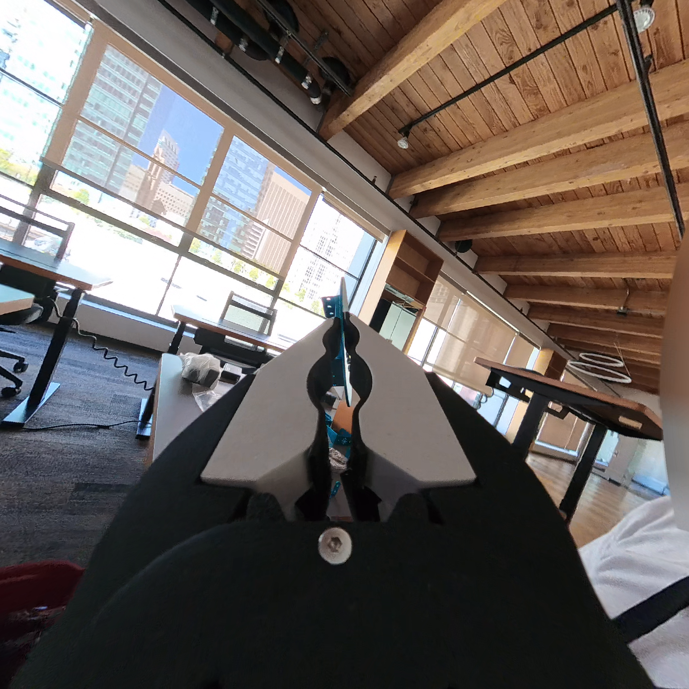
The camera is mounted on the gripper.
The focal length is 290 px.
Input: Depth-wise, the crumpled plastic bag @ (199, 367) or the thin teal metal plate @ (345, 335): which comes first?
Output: thin teal metal plate
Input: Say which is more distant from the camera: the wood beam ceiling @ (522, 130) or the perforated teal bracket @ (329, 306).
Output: wood beam ceiling
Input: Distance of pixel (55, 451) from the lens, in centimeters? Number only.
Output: 130.9
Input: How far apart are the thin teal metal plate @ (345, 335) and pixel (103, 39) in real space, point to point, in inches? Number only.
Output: 170.2
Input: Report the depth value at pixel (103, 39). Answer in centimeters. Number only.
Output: 262.5
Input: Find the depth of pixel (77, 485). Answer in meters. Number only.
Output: 1.187
